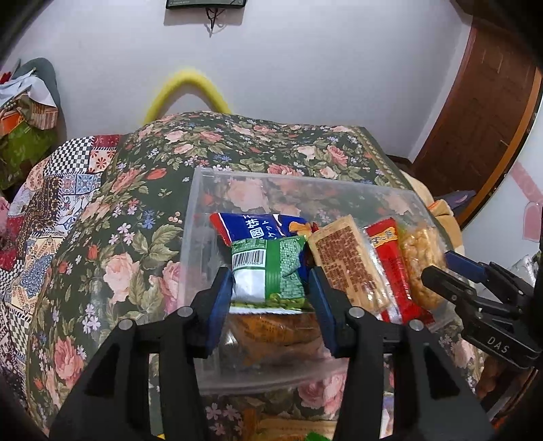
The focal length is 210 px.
depth of the green snack packet at 268,271: 0.117 m.
lens-to-blue packet at 251,227 distance: 0.176 m.
which farther the flowered bedspread at 136,190 vs the spot at 161,132: The spot at 161,132.
measured depth of the spot at 337,225: 0.145 m.
line length the green snack packet at 268,271 to the blue packet at 251,227: 0.065 m.
nearest pick (the spot at 346,114, the spot at 187,49): The spot at 187,49.
more remote of the spot at 418,218 and the spot at 391,85: The spot at 391,85.
camera range to the spot at 258,327: 0.114 m.
